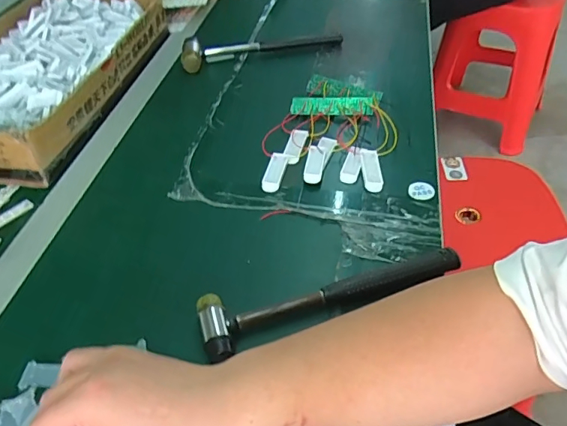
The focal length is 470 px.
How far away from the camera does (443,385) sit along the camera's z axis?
30.2cm

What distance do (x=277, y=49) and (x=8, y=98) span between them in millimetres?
388

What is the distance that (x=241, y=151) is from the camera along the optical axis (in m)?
0.575

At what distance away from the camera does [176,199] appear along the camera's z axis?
1.710 feet

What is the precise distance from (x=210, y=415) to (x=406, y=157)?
1.245ft

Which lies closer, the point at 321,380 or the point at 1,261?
the point at 321,380

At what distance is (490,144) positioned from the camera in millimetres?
1761

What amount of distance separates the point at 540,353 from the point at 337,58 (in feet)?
1.756

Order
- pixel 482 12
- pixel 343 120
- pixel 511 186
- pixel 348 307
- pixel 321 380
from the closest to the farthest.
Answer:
pixel 321 380
pixel 348 307
pixel 343 120
pixel 511 186
pixel 482 12

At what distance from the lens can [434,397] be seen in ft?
0.994

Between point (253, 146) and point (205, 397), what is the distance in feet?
1.152

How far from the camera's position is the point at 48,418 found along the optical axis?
0.913ft

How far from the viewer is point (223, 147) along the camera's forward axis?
1.909 feet

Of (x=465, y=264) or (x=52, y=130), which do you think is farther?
(x=465, y=264)

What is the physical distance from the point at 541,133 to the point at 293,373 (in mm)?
1705

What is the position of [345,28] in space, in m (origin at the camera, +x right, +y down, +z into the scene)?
(0.100, -0.300, 0.756)

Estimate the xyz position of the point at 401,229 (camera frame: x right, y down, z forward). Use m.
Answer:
(0.119, 0.017, 0.471)

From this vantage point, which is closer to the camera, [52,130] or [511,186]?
[52,130]

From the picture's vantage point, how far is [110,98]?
0.656 m

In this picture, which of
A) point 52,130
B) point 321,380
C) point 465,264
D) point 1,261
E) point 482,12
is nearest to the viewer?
point 321,380

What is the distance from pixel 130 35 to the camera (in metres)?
0.681

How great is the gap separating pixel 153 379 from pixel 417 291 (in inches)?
7.70

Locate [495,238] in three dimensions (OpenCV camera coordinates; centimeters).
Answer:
(36.1, 4.4, 79.4)
